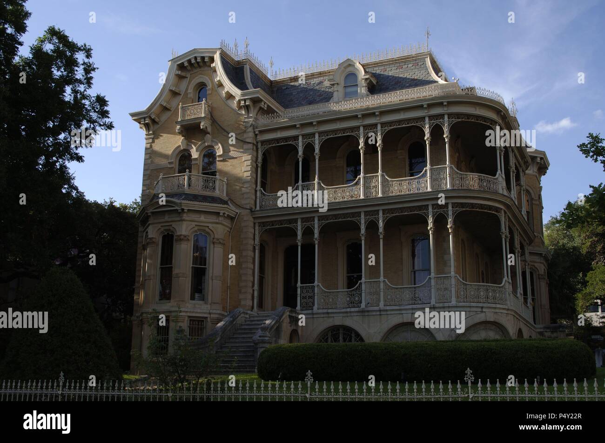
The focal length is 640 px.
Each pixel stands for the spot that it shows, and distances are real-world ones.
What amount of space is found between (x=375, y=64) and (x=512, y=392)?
767 inches

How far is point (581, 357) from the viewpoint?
1528 cm

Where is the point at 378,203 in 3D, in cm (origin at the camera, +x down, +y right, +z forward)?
(-67, 278, 2350)

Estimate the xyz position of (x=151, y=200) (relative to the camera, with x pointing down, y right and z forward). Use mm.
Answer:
(-858, -6070, 25625)

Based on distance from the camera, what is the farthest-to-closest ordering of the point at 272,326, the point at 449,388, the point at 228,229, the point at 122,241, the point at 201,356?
the point at 122,241 → the point at 228,229 → the point at 272,326 → the point at 201,356 → the point at 449,388

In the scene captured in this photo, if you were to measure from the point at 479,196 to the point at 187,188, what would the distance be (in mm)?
10959

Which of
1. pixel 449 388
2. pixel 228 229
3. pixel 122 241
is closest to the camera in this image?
pixel 449 388

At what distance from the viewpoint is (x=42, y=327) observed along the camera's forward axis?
47.9 ft

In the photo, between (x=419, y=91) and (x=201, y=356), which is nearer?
(x=201, y=356)

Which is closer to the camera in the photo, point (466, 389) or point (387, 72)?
point (466, 389)

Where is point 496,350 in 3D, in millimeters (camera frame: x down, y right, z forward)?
(3153, 4736, 15586)

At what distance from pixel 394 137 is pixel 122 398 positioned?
1731 centimetres

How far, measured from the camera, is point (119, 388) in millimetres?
13828

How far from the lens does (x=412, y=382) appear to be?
16.0 metres

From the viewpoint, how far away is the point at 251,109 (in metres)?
26.4

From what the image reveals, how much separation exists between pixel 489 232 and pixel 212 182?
38.6 feet

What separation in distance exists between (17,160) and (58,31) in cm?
542

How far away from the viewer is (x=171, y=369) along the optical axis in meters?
12.3

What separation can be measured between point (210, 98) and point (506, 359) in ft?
56.8

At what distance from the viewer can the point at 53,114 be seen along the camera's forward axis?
2269cm

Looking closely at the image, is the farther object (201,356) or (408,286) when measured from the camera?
(408,286)

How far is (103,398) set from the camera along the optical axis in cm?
1209

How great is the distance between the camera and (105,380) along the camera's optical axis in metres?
13.7
